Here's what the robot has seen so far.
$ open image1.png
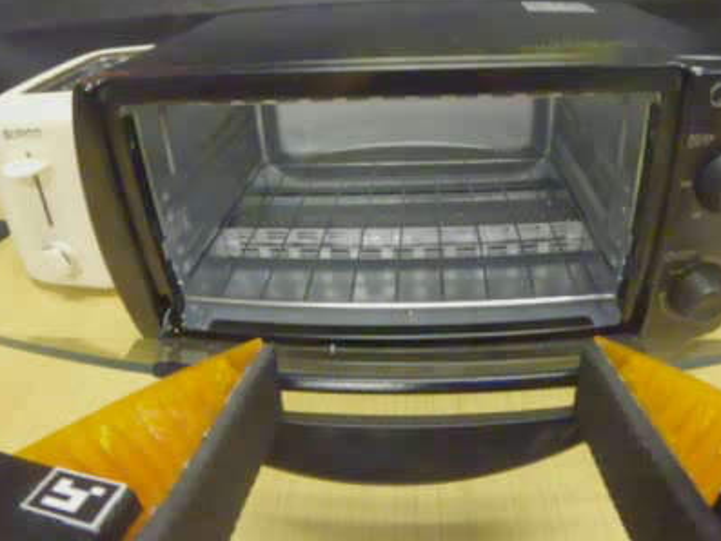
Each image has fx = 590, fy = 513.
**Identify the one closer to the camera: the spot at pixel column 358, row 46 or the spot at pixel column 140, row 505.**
the spot at pixel column 140, row 505

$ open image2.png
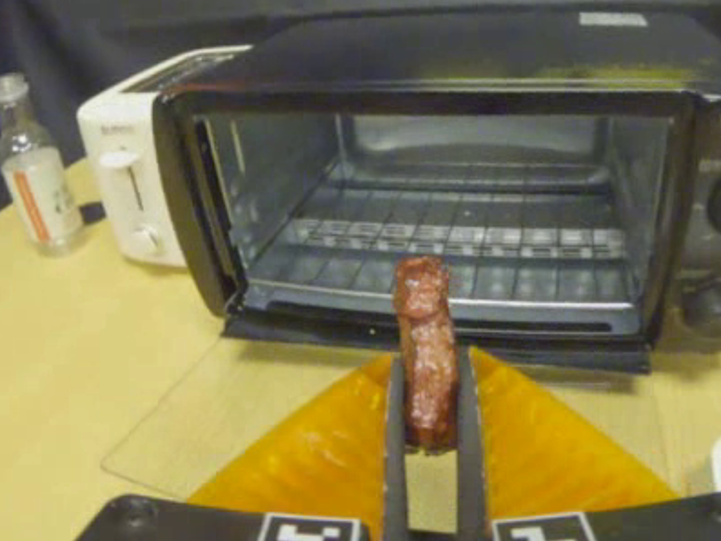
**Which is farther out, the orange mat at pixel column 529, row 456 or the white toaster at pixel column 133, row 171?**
the white toaster

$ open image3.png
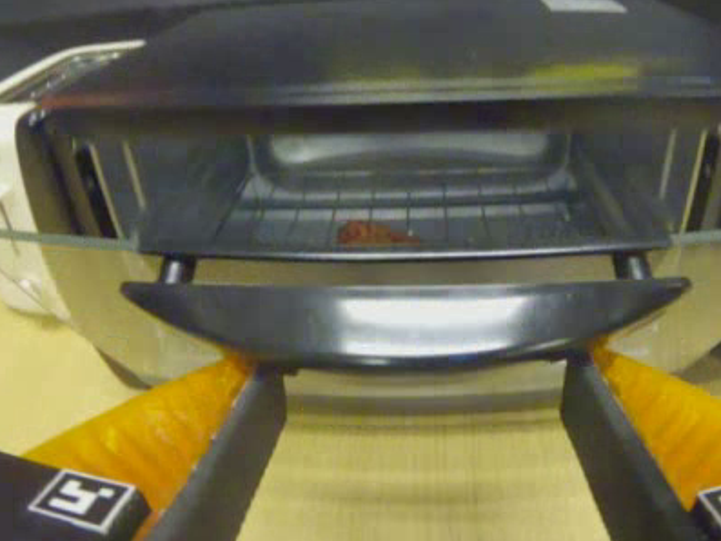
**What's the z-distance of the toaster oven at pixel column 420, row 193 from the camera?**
about 414 mm

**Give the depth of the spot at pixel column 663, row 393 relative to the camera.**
about 118 mm

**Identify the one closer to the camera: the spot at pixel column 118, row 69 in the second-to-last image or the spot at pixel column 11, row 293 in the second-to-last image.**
the spot at pixel column 11, row 293 in the second-to-last image

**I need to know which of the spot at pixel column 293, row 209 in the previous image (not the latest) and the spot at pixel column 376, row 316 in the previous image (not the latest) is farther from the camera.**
the spot at pixel column 293, row 209 in the previous image (not the latest)

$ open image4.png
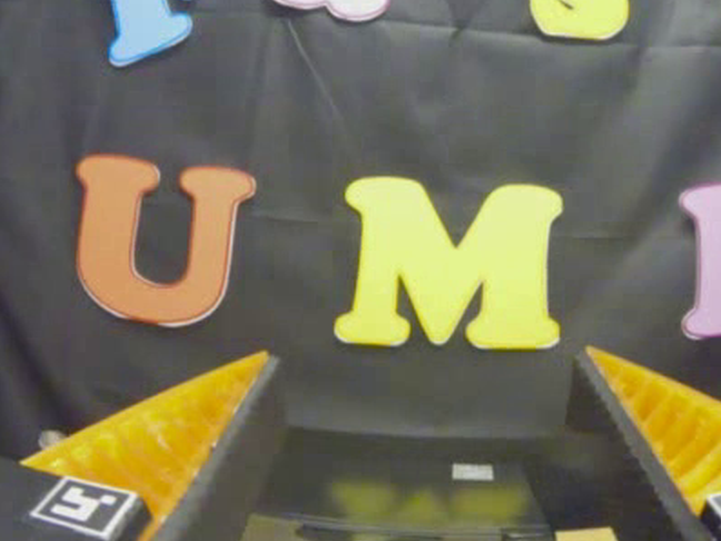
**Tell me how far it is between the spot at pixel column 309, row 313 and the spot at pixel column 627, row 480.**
about 821 mm

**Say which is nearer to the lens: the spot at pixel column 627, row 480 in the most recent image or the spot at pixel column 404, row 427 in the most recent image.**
the spot at pixel column 627, row 480 in the most recent image

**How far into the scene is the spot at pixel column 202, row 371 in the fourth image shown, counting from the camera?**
about 910 mm

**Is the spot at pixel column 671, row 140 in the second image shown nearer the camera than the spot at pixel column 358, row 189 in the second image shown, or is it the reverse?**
the spot at pixel column 671, row 140 in the second image shown

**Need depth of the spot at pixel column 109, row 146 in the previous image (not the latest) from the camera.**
about 230 mm

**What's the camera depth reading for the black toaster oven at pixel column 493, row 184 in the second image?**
about 473 mm

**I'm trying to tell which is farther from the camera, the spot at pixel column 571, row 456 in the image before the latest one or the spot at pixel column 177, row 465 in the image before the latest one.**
the spot at pixel column 571, row 456 in the image before the latest one

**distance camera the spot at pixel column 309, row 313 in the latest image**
about 911 mm

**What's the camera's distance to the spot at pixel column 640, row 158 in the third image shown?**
about 269 mm

